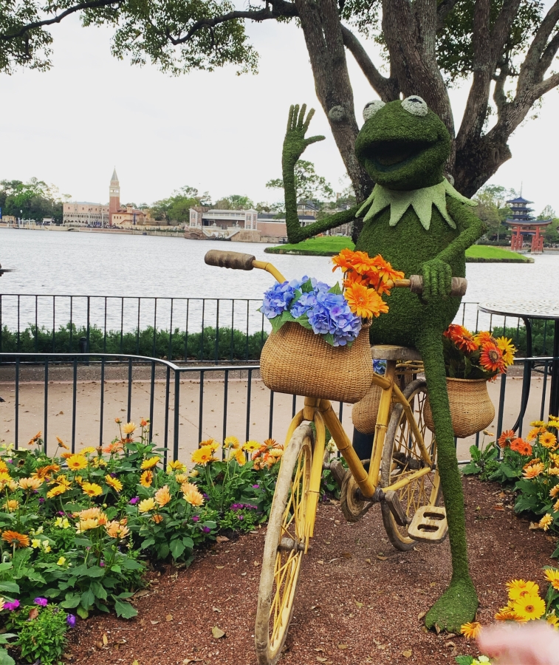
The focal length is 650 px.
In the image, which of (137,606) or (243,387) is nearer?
(137,606)

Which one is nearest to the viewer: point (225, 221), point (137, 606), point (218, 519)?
point (137, 606)

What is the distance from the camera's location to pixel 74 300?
785 inches

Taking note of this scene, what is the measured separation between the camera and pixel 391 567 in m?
3.42

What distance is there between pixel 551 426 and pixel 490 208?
28122 millimetres

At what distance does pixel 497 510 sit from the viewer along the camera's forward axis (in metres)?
4.16

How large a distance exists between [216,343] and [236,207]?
35.6 meters

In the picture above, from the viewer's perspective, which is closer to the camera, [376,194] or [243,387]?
[376,194]

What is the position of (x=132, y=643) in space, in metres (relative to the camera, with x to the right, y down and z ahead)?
(-0.62, 1.30, 2.73)

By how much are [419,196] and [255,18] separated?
4.90 meters

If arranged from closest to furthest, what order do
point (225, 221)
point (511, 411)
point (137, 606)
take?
point (137, 606) < point (511, 411) < point (225, 221)

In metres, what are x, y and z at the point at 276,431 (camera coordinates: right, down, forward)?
(-0.03, 0.98, 6.45)

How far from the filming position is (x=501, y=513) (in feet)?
13.5

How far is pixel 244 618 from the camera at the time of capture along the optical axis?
2.89m

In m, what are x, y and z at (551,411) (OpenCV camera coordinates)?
(2.29, 0.66, 5.50)

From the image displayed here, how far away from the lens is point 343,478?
9.92 ft

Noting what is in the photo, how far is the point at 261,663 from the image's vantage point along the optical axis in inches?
92.6

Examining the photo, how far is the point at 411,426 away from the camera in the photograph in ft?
11.4

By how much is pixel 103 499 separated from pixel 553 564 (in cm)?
252

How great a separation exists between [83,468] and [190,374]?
5.13 m

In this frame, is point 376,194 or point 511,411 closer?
point 376,194

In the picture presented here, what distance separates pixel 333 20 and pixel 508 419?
176 inches

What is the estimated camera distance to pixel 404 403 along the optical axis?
11.0 feet
